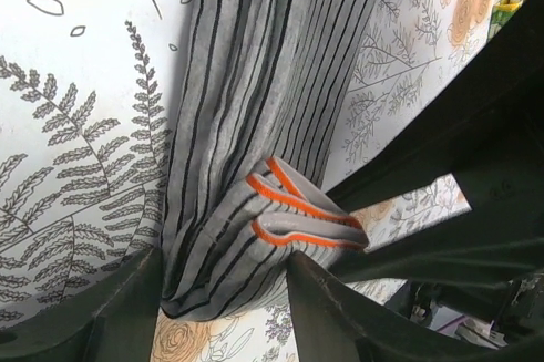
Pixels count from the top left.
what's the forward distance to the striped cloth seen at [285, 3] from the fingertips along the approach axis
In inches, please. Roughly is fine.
2 in.
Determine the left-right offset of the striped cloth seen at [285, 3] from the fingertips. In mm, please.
20 mm to the right.
